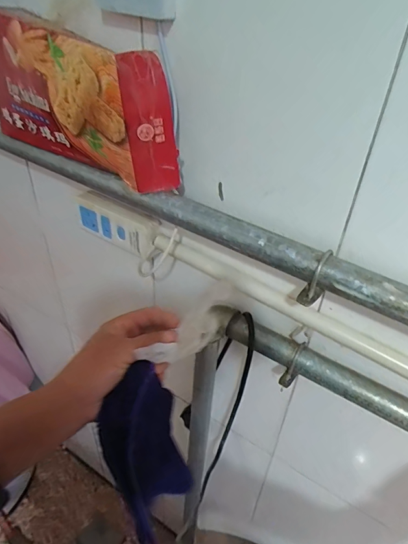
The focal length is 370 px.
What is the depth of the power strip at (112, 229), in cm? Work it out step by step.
Edges: (76, 201), (154, 240)
Actual span ≈ 12.0 cm
Span in the image = √((154 - 76)² + (240 - 201)²) = 87 px
Depth = focal length · actual span / span in the image = 370 · 12.0 / 87 = 51.0 cm
